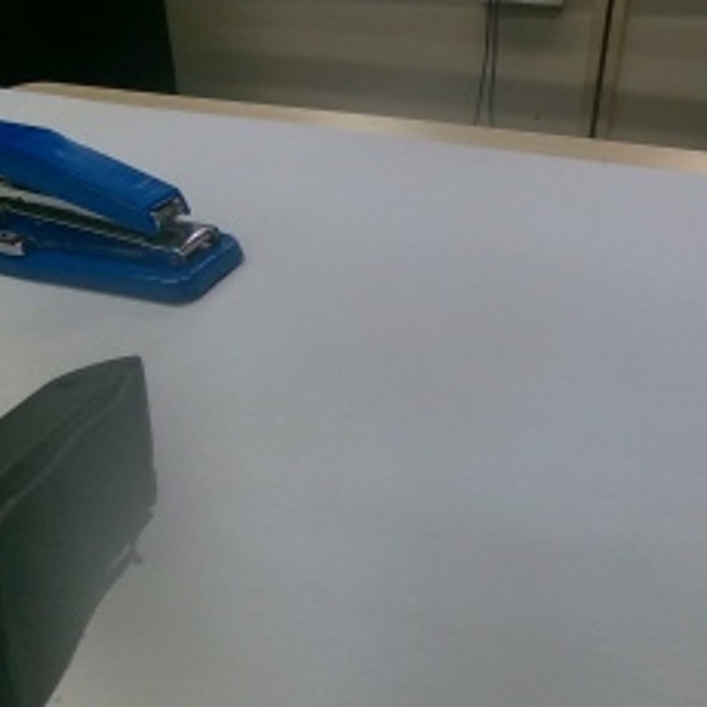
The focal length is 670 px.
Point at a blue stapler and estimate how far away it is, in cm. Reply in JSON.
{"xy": [81, 225], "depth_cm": 29.3}
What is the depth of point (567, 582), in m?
0.168
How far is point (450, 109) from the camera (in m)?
1.492
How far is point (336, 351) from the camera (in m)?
0.249
